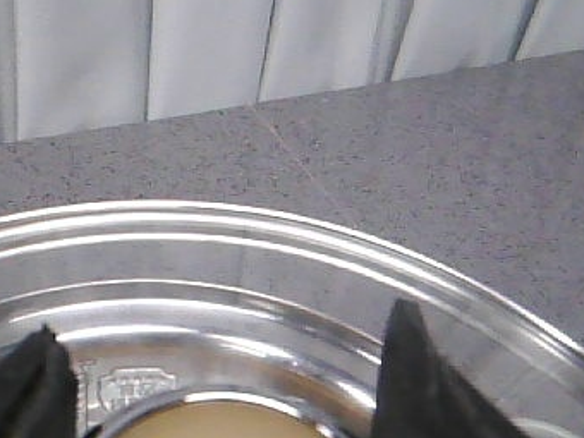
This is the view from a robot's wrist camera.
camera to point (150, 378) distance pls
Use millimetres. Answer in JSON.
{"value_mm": 207}
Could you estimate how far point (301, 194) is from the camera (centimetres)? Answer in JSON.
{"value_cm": 56.8}
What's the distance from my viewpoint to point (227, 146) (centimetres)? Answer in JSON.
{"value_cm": 60.2}
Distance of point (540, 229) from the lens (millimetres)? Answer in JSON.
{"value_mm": 573}
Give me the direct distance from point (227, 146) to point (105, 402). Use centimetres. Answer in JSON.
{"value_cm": 41.3}
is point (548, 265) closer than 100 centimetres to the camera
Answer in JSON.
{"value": true}
